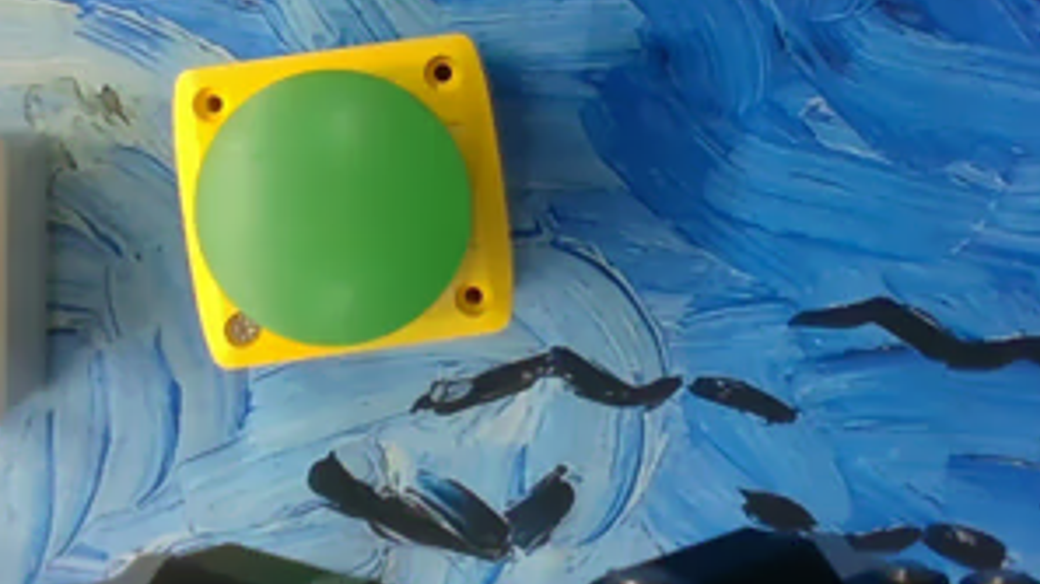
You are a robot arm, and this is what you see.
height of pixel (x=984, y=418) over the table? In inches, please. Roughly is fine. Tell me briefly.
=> It's 0 inches up.
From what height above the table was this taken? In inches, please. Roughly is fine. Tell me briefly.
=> It's 17 inches up.
